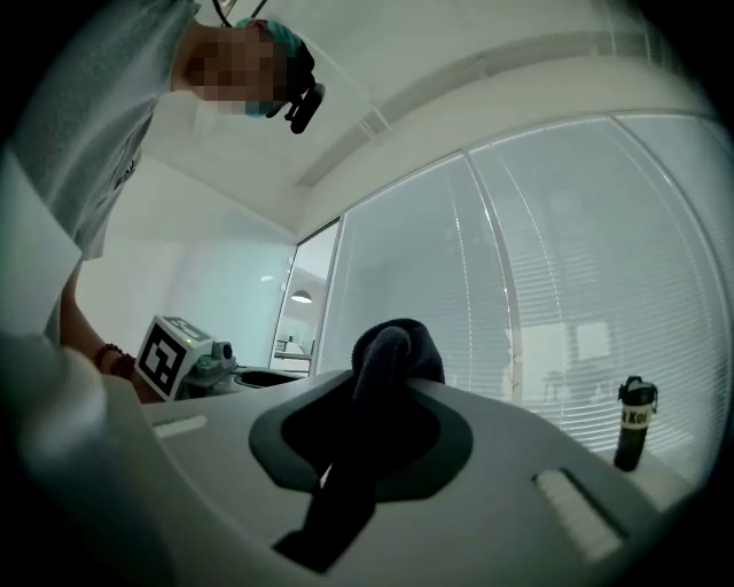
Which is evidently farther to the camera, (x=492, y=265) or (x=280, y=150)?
(x=280, y=150)

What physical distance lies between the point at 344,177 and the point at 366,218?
2.844 feet

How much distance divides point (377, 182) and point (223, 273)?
5.283ft

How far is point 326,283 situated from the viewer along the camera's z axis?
1.282 m

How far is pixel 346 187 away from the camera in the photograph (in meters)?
1.561

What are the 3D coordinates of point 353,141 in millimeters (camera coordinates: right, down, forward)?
(-180, -1718, 1655)

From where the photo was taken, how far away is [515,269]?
52.9 centimetres

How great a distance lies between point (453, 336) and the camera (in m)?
0.620

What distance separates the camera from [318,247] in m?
1.911

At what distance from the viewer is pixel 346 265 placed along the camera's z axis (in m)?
1.191

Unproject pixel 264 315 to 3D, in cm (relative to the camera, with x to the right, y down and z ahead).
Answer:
(-108.3, 27.7, 162.2)

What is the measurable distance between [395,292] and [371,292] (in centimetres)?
15.9

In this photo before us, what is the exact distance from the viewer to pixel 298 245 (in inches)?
78.30

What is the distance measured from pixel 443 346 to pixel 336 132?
2.296 m

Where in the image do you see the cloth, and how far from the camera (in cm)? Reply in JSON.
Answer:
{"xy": [388, 350], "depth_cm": 8.9}

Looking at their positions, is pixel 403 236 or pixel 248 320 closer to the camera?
pixel 403 236

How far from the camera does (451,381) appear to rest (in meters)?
0.568

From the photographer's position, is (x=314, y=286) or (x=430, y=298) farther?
(x=314, y=286)
